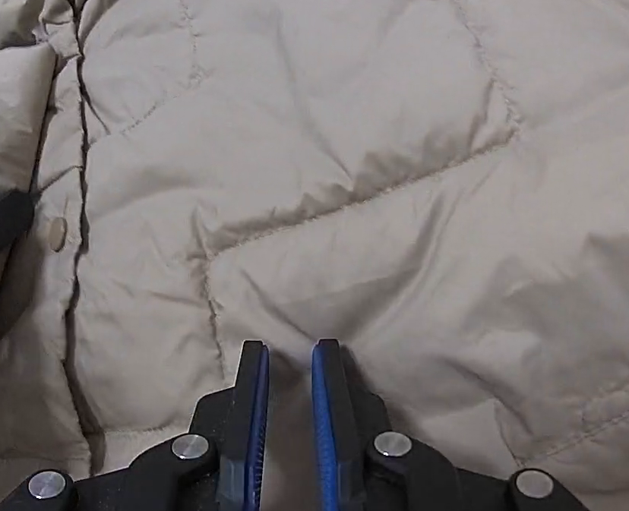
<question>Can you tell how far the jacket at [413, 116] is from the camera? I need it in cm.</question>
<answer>Roughly 11.7 cm.</answer>
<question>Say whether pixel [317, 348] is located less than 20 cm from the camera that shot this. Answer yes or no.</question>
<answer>Yes</answer>
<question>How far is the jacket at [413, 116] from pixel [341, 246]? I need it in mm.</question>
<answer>Roughly 39 mm in a straight line.</answer>
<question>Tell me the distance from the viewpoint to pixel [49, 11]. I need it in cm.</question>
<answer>Pixel [49, 11] sits about 19.0 cm away.</answer>
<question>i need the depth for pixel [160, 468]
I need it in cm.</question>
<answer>7.2 cm or so.</answer>
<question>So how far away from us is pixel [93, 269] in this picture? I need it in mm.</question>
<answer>The camera is 144 mm from pixel [93, 269].</answer>
